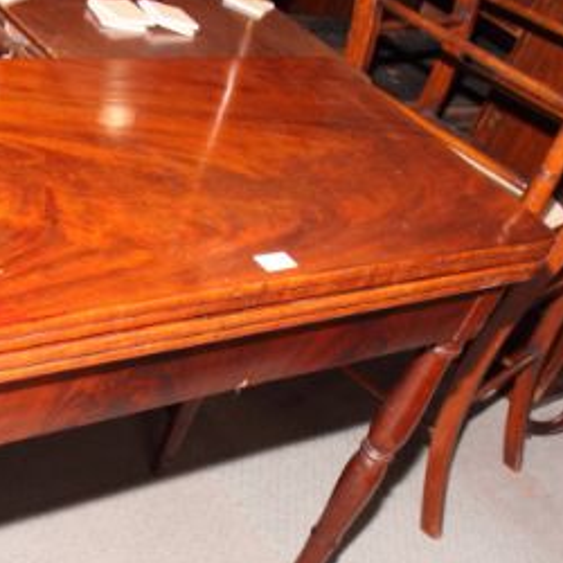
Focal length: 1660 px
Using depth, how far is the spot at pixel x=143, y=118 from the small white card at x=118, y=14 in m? 0.44 m
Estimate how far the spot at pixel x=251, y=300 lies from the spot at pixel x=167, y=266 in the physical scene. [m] 0.10 m
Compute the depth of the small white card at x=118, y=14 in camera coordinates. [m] 2.47 m
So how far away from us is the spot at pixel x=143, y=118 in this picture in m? 2.09 m
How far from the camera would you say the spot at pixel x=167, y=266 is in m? 1.82 m
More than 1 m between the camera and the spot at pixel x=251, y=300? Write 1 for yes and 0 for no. 1
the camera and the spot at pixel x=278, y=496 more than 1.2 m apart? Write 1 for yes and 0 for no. 1
